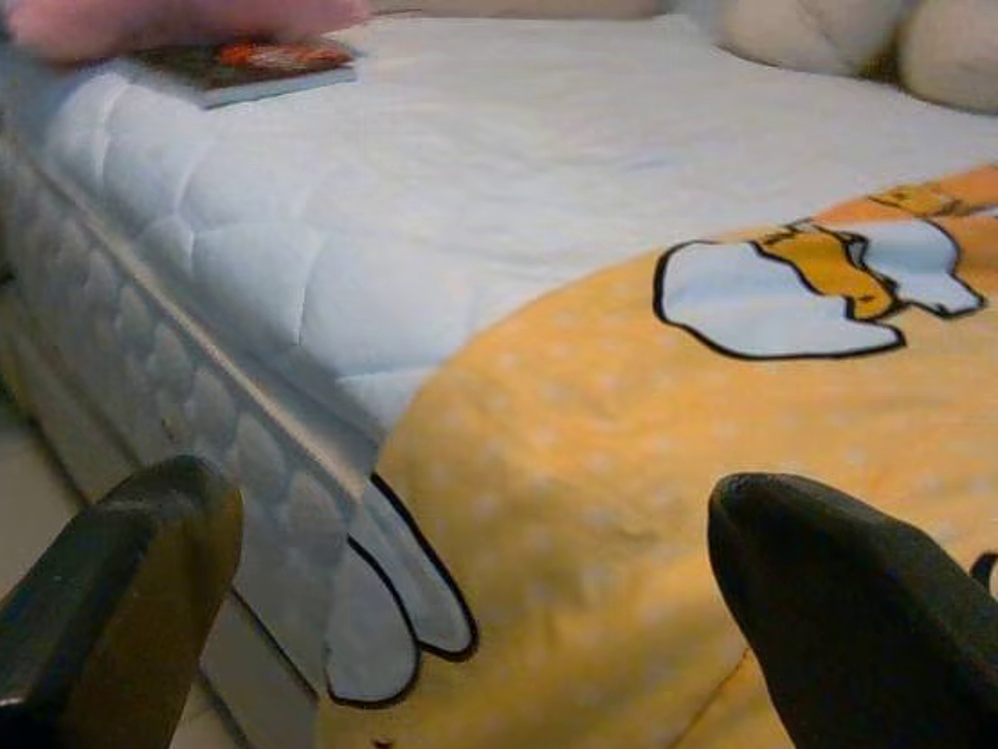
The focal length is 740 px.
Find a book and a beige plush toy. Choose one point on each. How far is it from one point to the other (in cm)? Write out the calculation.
Book: at (238, 71), depth ≈ 71.4 cm
Beige plush toy: at (916, 31), depth ≈ 106.2 cm
Offset in the image plane ≈ 91.3 cm
Depth offset = 106.2 - 71.4 = 34.8 cm
Distance = √(offset in the image plane² + depth offset²) = √(91.3² + 34.8²) = 97.7 cm
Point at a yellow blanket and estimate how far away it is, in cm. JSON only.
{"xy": [548, 688], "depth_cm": 28.5}
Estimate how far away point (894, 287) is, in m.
0.436
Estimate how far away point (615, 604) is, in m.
0.275
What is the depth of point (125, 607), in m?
0.066
